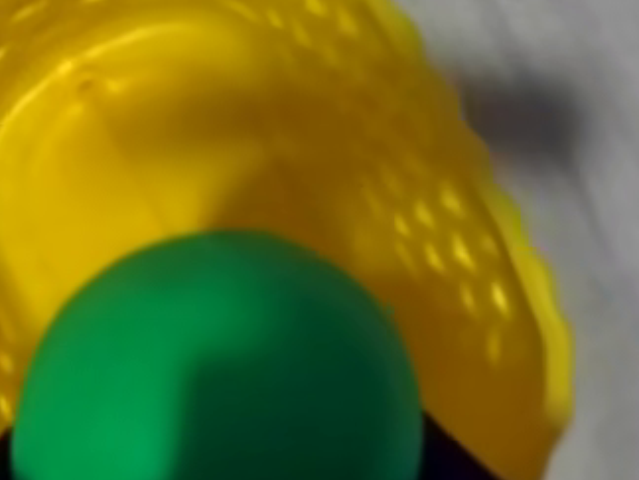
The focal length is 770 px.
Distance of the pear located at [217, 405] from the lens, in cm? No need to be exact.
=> 9 cm
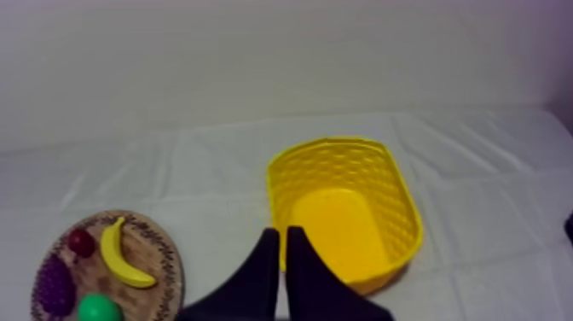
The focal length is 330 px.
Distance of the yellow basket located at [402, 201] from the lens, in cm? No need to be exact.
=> 42 cm
